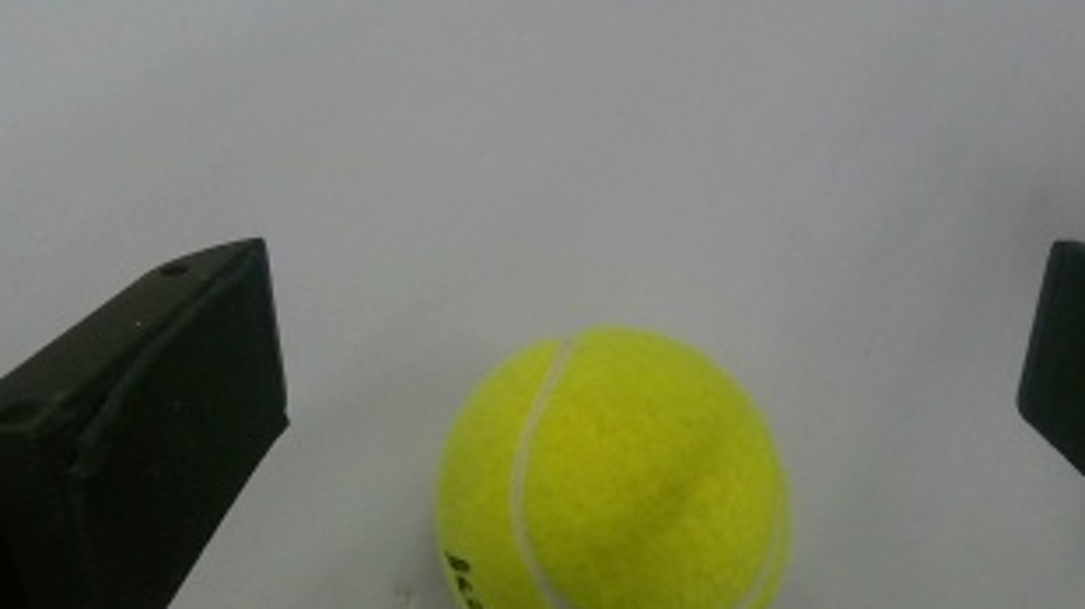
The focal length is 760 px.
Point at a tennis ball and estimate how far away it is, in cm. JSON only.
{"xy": [610, 488], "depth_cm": 11.9}
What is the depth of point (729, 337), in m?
0.211
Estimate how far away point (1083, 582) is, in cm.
19.8
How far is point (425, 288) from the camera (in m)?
0.198
